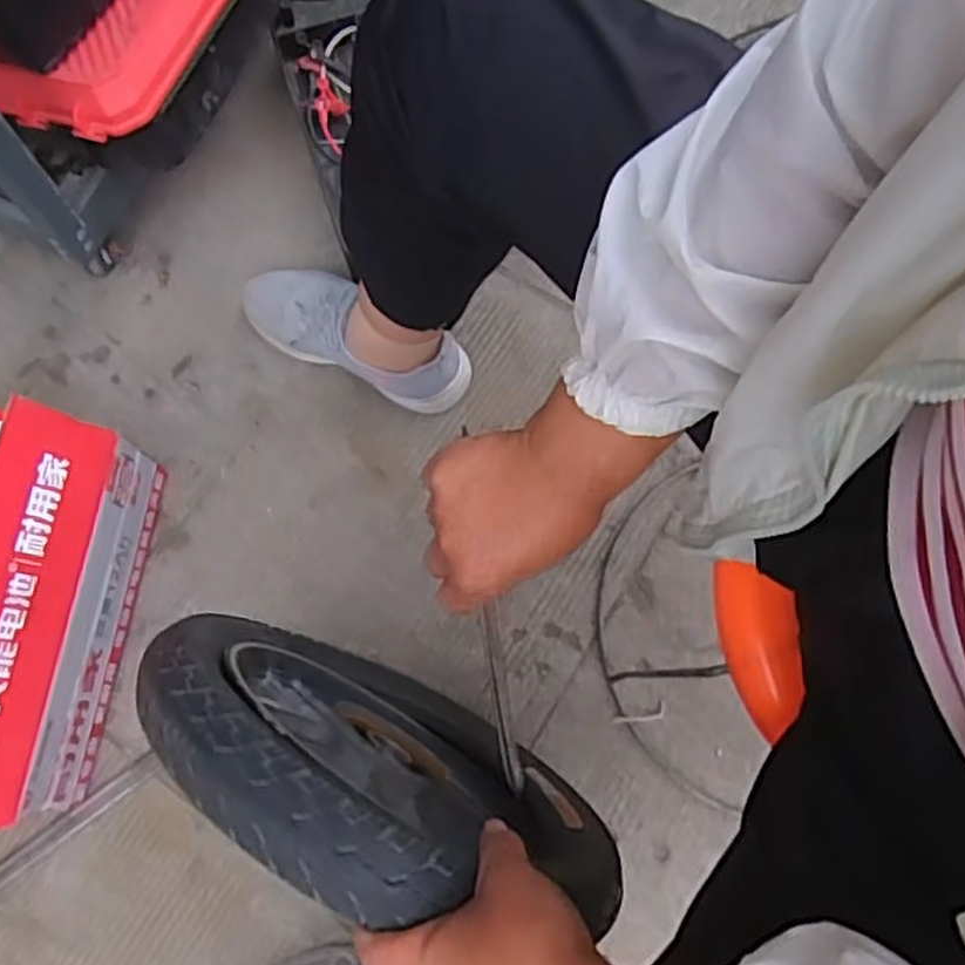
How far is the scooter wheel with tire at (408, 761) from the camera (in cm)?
58.1
